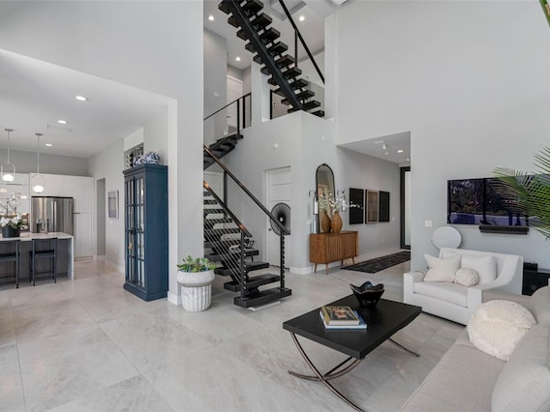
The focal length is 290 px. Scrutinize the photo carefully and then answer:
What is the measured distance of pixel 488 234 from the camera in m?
4.79

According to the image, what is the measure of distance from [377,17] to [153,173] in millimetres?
5579

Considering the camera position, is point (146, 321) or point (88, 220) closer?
point (146, 321)

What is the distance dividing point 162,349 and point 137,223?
2422 millimetres

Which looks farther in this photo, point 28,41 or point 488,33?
point 488,33

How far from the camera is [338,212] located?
667 cm

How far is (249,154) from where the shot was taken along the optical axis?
288 inches

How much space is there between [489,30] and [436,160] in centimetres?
215

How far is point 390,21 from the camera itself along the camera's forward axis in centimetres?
593

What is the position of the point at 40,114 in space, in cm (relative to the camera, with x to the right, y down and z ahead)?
(-388, -151, 474)

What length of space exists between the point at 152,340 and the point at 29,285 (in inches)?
154

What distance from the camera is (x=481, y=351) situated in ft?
6.25

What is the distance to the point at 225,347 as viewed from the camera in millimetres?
2834

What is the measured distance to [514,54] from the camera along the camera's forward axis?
4544mm

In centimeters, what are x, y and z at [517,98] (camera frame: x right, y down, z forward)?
(372, -166, 453)

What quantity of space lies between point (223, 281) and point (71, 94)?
3801 millimetres

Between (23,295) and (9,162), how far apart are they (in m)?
4.22

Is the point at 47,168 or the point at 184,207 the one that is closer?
the point at 184,207

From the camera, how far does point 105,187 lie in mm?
7728

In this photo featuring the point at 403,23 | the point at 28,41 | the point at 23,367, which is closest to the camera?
the point at 23,367

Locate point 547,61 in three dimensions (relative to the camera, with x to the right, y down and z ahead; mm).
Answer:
(3948, -2097, 4283)

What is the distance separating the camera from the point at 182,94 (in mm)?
4247

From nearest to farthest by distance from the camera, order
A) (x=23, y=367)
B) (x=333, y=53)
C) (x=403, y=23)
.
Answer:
(x=23, y=367)
(x=403, y=23)
(x=333, y=53)
